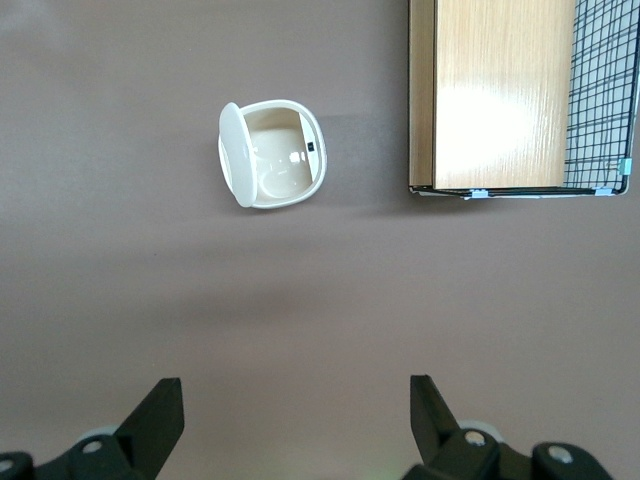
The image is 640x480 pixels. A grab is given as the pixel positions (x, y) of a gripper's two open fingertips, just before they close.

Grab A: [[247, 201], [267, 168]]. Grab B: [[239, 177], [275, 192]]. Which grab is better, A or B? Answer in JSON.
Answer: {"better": "B", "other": "slips"}

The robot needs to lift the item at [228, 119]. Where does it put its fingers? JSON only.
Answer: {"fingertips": [[212, 176], [280, 151]]}

